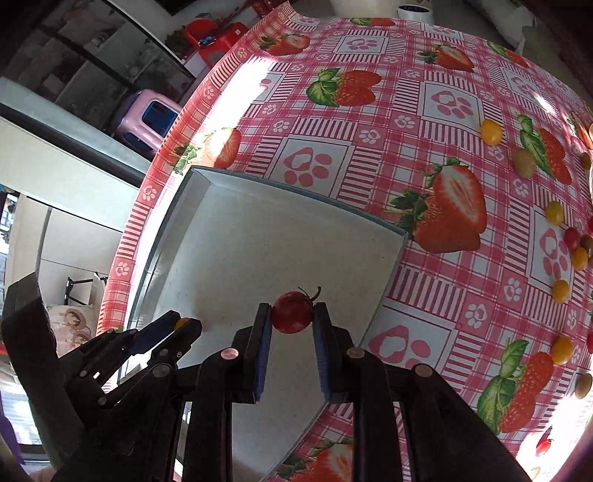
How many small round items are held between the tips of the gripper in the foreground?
There is one small round item held between the tips of the gripper.

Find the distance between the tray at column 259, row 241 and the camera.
Roughly 19.3 centimeters.

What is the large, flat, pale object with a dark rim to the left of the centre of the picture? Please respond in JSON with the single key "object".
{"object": "tray"}

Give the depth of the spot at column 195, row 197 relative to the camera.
Roughly 22.0 centimeters.

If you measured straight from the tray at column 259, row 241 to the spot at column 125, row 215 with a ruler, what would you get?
Roughly 131.5 centimeters.

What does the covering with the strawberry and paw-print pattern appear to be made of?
Printed plastic or fabric

